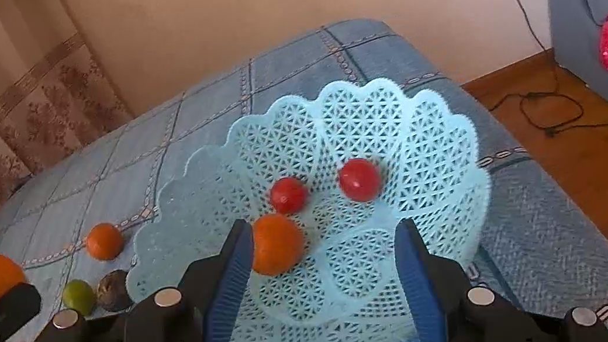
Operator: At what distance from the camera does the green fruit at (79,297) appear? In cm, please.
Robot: 24.3 cm.
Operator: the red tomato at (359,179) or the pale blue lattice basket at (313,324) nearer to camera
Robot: The pale blue lattice basket.
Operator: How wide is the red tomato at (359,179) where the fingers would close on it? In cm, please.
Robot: 2.7 cm.
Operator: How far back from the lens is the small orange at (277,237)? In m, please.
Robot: 0.203 m.
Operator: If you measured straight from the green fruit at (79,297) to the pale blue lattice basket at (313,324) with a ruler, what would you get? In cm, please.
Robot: 22.1 cm.
